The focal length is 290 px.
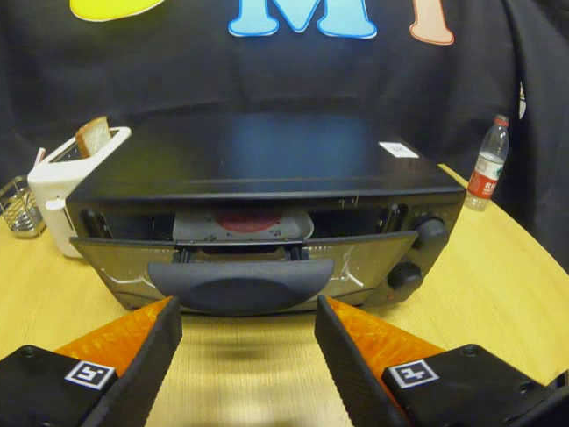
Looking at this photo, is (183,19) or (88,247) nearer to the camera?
(88,247)

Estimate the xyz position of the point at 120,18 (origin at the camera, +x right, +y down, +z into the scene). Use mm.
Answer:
(-358, -502, 420)

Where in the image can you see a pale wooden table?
(501, 296)

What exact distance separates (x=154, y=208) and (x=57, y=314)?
0.24 m

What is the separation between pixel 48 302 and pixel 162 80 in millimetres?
562

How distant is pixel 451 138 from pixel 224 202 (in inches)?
34.04

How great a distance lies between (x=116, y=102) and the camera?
540 millimetres

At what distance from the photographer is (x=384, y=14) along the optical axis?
1.741 ft

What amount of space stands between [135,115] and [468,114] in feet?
3.08

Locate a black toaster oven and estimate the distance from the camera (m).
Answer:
(255, 191), 0.184 m

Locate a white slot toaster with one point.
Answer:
[67, 178]

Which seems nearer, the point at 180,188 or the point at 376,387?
the point at 376,387

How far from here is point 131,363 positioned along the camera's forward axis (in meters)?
0.08

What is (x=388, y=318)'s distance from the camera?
0.942ft

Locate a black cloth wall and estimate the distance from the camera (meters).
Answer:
(246, 77), 0.580 meters

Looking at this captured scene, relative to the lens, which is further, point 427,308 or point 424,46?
point 424,46

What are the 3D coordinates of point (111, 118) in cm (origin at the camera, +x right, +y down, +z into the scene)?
(-40.8, -25.6, 56.0)

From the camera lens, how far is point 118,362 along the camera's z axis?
0.08 m

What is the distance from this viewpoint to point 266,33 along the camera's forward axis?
525 millimetres

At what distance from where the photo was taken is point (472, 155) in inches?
30.14

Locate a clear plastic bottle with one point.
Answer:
(488, 165)

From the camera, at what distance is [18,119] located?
0.47m
